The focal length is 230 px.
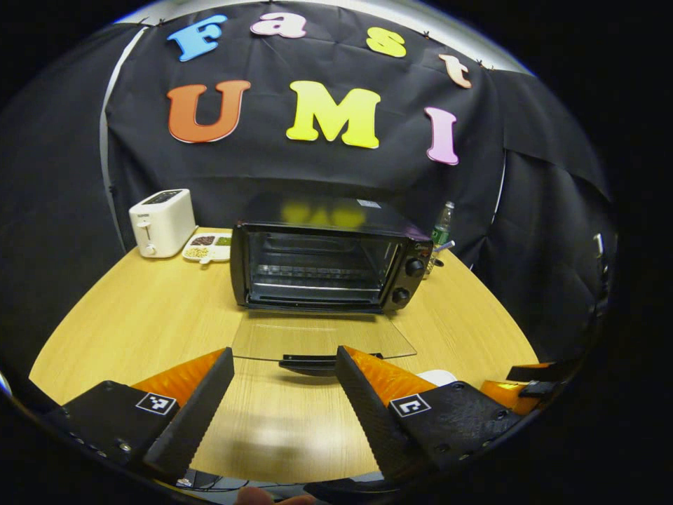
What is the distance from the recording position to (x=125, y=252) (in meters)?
0.630

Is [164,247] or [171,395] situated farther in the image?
[164,247]

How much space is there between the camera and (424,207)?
0.933m

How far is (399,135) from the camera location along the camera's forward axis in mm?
781

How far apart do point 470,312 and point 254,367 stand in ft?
1.717

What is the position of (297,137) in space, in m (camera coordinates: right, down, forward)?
(-0.126, -0.496, 0.741)

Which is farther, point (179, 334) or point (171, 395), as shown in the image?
point (179, 334)

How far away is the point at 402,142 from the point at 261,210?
726 millimetres

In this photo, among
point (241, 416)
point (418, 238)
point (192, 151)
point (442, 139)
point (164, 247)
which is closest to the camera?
point (241, 416)

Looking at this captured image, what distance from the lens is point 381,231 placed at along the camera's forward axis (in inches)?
14.65

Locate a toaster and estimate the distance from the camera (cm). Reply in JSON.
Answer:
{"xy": [162, 221], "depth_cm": 43.2}

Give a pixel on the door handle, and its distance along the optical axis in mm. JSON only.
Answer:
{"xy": [308, 363], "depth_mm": 249}

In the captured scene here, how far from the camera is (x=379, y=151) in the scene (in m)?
0.807

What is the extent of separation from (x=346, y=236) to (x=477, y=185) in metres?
0.946

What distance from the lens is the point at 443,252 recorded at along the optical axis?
31.58 inches

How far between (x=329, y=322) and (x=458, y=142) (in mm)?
1001

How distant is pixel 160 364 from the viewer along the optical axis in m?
0.226

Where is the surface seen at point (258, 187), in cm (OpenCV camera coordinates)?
(-28.6, -28.2, 77.5)

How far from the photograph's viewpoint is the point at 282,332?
37.1cm
